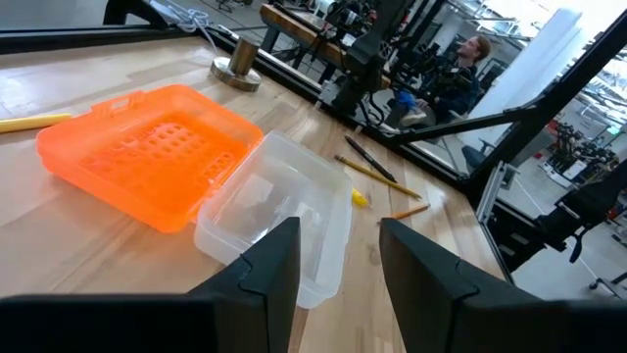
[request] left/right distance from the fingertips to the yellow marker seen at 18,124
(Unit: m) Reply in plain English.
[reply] Measured left/right from the fingertips, the yellow marker seen at 18,124 sits 0.275 m left.
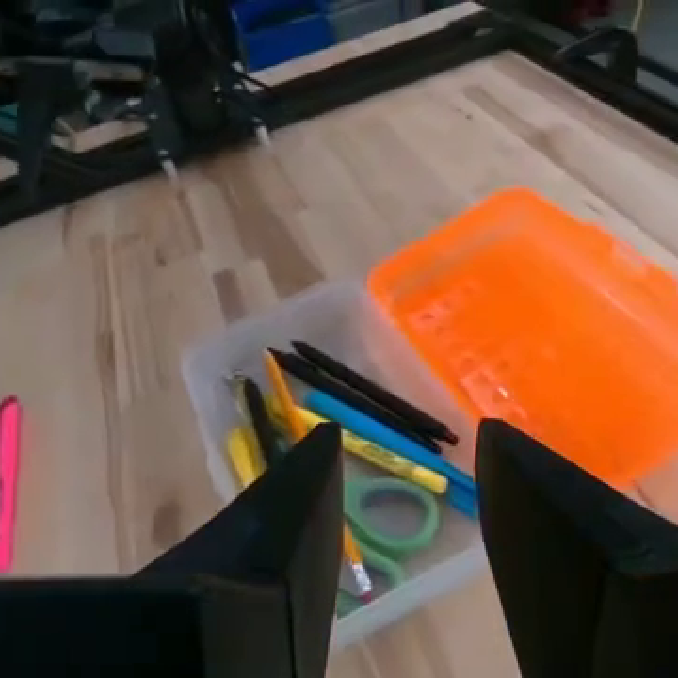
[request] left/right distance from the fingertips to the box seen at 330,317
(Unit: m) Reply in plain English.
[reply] Measured left/right from the fingertips, the box seen at 330,317 sits 0.026 m left.
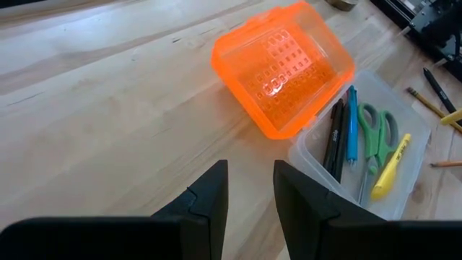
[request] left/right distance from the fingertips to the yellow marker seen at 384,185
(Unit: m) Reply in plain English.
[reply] Measured left/right from the fingertips, the yellow marker seen at 384,185 sits 0.179 m right.
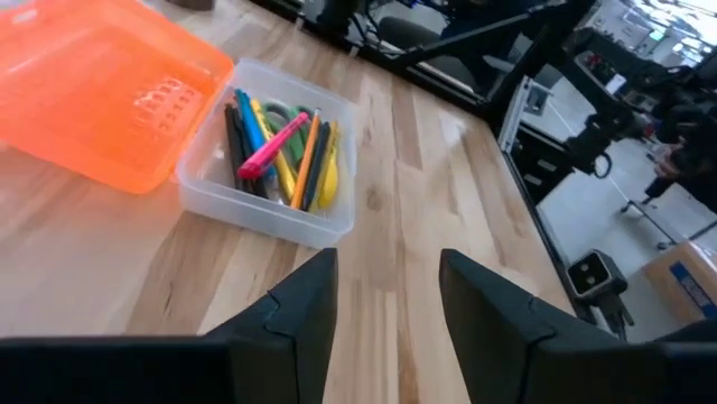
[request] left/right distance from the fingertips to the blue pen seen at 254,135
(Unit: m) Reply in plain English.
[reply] Measured left/right from the fingertips, the blue pen seen at 254,135 sits 0.111 m left.
